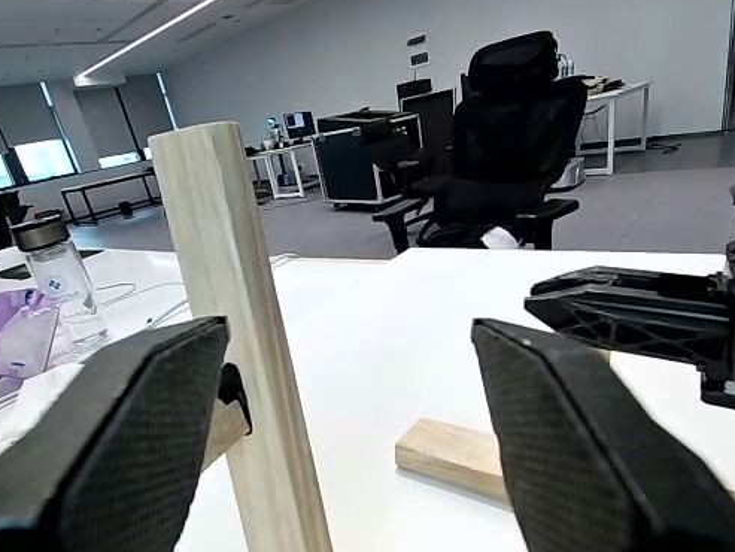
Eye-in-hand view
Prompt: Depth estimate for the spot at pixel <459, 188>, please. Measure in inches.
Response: 64.9in.

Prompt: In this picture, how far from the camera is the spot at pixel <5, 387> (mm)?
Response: 542mm.

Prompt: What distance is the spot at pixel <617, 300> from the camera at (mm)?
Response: 206mm.

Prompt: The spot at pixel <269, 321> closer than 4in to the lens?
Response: No.

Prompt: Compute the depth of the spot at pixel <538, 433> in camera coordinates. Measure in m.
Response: 0.070m.

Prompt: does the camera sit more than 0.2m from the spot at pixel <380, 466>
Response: Yes.

